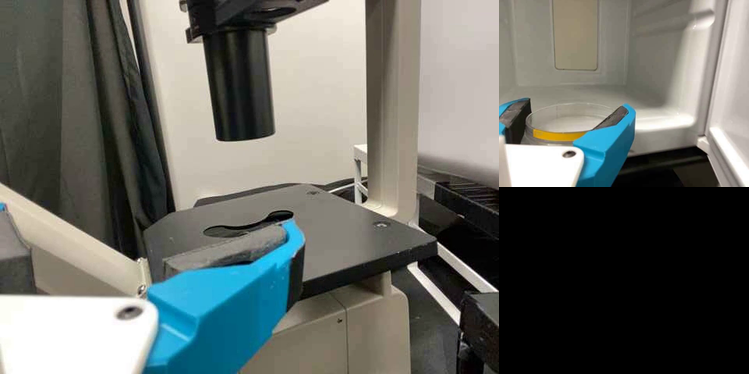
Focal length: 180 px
[request] What's the camera's distance to the spot at pixel <694, 149>? Reply in plain English.
[reply] As far as I can tell, the spot at pixel <694, 149> is 20.0 cm from the camera.
[request] Estimate the camera's range to the spot at pixel <694, 153>. Reply in plain English.
[reply] Seen from the camera, the spot at pixel <694, 153> lies at a depth of 19.4 cm.
[request] At what distance from the camera does the spot at pixel <702, 109> appear? Reply in plain English.
[reply] The spot at pixel <702, 109> lies at roughly 19.9 cm from the camera.
